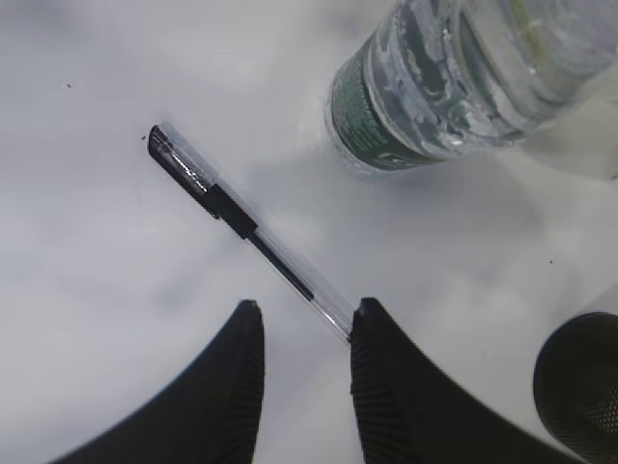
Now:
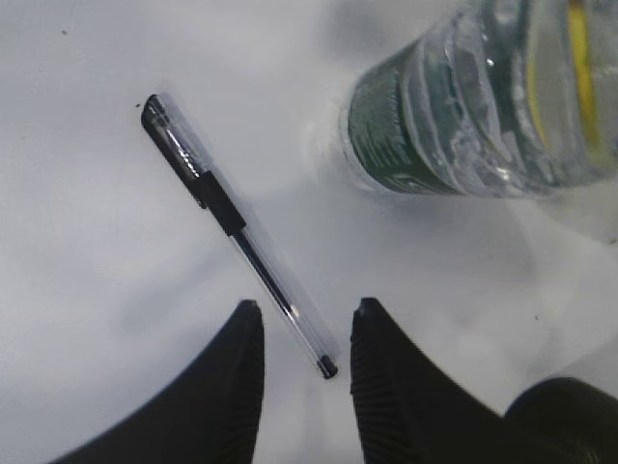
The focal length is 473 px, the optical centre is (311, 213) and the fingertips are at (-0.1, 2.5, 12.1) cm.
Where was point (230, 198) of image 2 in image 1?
[240, 205]
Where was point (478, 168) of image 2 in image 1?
[444, 134]
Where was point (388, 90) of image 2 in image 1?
[356, 81]
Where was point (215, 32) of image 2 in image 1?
[201, 58]
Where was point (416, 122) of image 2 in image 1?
[382, 104]
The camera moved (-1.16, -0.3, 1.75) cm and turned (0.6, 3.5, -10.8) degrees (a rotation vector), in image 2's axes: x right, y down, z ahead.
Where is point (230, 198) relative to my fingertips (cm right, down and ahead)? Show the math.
Same point in image 1: (240, 205)
Lens distortion: small
Without the rotation = (240, 205) rotated by (-0.6, -3.5, 10.8) degrees = (213, 194)
Disparity in x = 213 - 230 = -17 px
Pixels from centre = 213 - 311 = -98 px
Depth = (focal length · move right - pixels from centre · move ahead) / disparity = (473 · (-1.16) - (-98) · 1.75) / (-17) = (-548.68 - (-171.5)) / (-17) = -377.18 / (-17) = 22.2 cm
Right of the camera = (x - centre x) · depth / focal length = (230 - 311) · 22.2 / 473 = -3.8 cm
Down from the camera = (y - centre y) · depth / focal length = (198 - 213) · 22.2 / 473 = -0.7 cm
Offset = (right, down, depth) - fingertips = (-3.8, -0.7, 22.2) - (-0.1, 2.5, 12.1) = (-3.7, -3.2, 10.1) cm
Would closing now pinch that exact spot? no
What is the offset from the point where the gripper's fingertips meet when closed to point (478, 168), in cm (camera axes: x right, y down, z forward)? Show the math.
Same point in image 1: (444, 134)
Lens distortion: small
Without the rotation = (444, 134) rotated by (-0.6, -3.5, 10.8) degrees = (425, 163)
Disparity in x = 425 - 478 = -53 px
Pixels from centre = 425 - 311 = 114 px
Depth = (focal length · move right - pixels from centre · move ahead) / disparity = (473 · (-1.16) - 114 · 1.75) / (-53) = (-548.68 - 199.5) / (-53) = -748.18 / (-53) = 14.1 cm
Right of the camera = (x - centre x) · depth / focal length = (478 - 311) · 14.1 / 473 = 5.0 cm
Down from the camera = (y - centre y) · depth / focal length = (168 - 213) · 14.1 / 473 = -1.3 cm
Offset = (right, down, depth) - fingertips = (5.0, -1.3, 14.1) - (-0.1, 2.5, 12.1) = (5.1, -3.8, 2.0) cm
Would closing now pinch that exact spot? no
